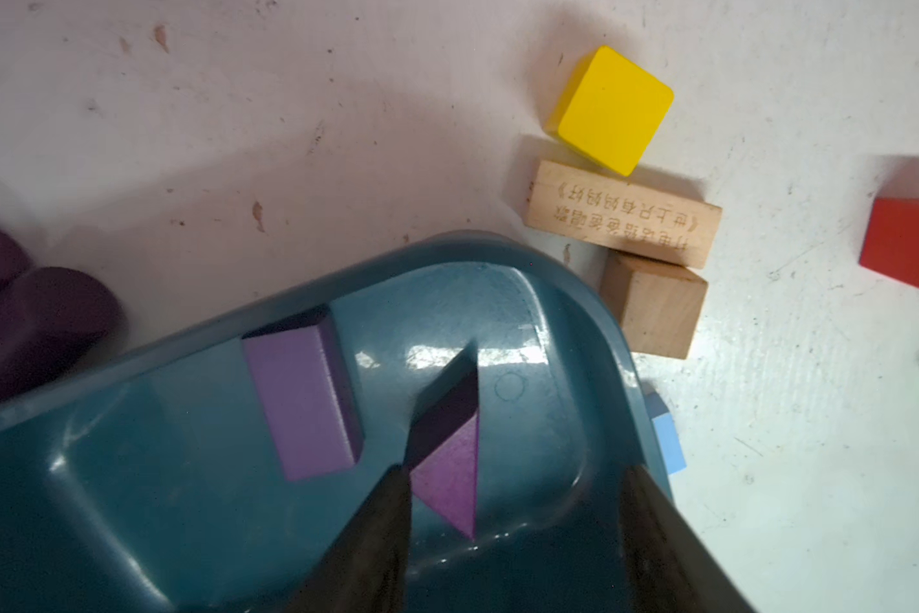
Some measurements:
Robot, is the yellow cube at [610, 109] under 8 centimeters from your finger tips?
no
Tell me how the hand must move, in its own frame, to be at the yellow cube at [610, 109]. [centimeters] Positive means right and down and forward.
(3.1, -6.2, 8.1)
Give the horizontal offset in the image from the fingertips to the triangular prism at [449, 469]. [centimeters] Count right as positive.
-2.5
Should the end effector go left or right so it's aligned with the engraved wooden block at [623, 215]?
right
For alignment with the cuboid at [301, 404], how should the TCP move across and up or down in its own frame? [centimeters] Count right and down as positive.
(-8.3, 4.0)
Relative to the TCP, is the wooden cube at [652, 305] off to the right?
yes
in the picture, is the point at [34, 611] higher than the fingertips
no
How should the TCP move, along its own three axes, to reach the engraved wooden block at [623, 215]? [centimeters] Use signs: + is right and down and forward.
(4.2, -2.3, 8.9)
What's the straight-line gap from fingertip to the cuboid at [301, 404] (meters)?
0.111
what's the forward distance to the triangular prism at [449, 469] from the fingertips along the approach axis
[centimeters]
5.1
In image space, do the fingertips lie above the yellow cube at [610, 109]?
no
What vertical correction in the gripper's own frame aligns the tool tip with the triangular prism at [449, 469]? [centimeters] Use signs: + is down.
6.0
